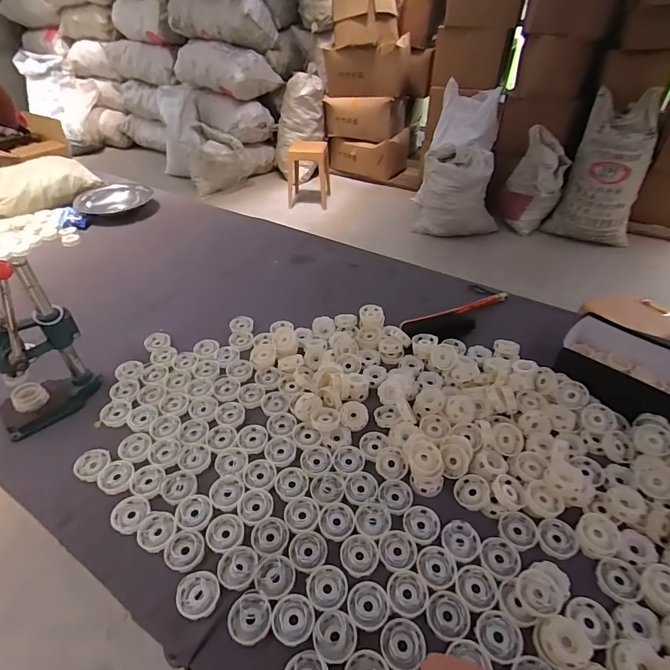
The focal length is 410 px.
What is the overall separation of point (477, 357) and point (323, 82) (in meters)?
2.11

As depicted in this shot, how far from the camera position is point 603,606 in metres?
0.58

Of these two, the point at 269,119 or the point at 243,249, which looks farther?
the point at 269,119

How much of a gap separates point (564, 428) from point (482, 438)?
0.13 metres

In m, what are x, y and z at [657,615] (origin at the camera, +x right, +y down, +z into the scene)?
(0.447, 0.389, 0.571)

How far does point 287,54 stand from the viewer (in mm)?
2459

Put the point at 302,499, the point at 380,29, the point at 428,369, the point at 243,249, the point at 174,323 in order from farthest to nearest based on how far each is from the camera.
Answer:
the point at 380,29, the point at 243,249, the point at 174,323, the point at 428,369, the point at 302,499

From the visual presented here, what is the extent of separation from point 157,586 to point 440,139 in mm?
1988

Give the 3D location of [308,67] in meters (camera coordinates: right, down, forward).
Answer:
(-0.152, -1.544, 2.382)

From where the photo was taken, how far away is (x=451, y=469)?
70.3cm

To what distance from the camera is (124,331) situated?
1.03 meters

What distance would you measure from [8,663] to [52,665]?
0.11 meters

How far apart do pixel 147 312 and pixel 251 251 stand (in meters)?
0.39

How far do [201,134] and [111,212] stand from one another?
1213 mm

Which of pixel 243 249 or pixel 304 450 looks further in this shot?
pixel 243 249

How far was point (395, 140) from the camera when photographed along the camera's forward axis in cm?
226.2

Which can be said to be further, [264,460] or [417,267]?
[417,267]

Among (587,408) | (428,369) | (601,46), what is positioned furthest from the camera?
(601,46)

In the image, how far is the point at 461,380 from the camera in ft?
2.67

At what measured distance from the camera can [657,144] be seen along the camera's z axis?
1429mm

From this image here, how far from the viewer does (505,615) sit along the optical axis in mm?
575

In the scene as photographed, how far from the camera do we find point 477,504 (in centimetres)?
66.6

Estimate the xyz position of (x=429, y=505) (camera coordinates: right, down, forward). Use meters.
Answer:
(0.160, 0.287, 0.696)
